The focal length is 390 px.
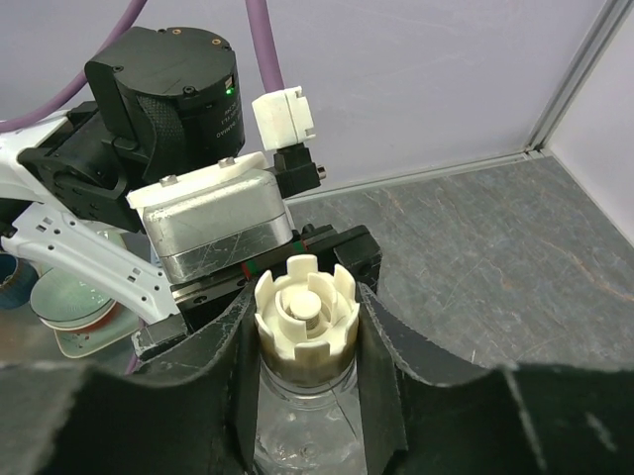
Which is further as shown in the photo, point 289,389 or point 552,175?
point 552,175

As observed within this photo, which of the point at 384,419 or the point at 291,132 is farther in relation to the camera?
the point at 291,132

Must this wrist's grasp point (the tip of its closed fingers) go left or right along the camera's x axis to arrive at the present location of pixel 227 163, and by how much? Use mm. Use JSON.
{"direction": "left", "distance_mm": 28}

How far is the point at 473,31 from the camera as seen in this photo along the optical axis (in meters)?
0.630

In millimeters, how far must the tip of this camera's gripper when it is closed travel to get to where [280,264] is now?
22

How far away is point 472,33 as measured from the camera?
24.91 inches

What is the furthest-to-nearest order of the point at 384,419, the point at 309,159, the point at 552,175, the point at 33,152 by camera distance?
the point at 552,175 > the point at 33,152 > the point at 309,159 > the point at 384,419

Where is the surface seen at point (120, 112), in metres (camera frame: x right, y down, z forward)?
(-0.095, -0.062, 0.187)

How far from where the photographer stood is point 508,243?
698mm

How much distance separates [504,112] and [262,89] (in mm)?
516

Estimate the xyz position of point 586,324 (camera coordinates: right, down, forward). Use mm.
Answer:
(431, 136, 608)

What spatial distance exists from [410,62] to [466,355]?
482 mm

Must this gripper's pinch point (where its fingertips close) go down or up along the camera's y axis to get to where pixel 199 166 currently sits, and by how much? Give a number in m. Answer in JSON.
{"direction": "up", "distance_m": 0.058}

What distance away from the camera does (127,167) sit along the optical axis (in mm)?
216

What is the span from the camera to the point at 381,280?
2.148ft

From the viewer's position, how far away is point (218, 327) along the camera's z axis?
0.328ft

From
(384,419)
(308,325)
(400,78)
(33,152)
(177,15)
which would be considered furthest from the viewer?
(400,78)

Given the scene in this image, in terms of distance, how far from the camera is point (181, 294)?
0.517 feet

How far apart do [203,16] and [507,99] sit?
1.955 feet

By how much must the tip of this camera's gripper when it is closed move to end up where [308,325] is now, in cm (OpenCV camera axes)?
(0.0, 0.4, -3.8)

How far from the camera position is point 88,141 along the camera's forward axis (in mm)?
241

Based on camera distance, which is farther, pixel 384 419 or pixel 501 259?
pixel 501 259

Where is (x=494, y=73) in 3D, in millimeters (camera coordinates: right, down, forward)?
(333, -306, 713)

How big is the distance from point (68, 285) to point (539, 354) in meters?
0.709

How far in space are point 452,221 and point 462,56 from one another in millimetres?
289

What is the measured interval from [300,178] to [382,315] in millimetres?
53

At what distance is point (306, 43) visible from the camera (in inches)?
22.60
